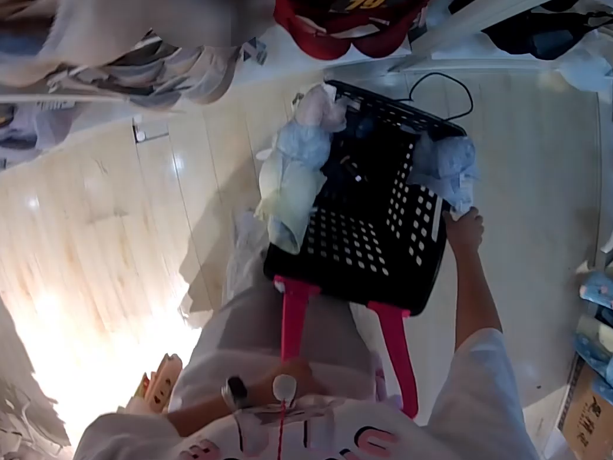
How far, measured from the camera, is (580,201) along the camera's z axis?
1312 millimetres

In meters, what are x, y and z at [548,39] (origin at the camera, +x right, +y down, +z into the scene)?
(0.473, -0.375, 0.519)

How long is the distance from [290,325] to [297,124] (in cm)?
42.5

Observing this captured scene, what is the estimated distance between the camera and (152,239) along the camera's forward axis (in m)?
1.345

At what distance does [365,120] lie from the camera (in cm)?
115.9

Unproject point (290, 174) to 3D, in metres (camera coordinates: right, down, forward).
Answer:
(-0.033, -0.115, 0.749)

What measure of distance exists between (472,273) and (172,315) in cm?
128.5

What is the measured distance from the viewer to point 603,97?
3.621ft

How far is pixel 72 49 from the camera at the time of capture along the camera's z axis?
0.666 feet

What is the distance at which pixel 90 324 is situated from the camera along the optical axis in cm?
146.1

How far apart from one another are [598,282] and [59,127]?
6.230 feet

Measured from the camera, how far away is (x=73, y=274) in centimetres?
137.4

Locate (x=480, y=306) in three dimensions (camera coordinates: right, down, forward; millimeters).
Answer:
(266, 117, 501)

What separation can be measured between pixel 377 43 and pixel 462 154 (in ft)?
1.202

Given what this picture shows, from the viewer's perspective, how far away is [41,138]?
1.756 feet

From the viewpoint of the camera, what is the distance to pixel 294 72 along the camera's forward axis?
85.6 cm

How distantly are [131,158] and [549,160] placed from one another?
5.654 feet
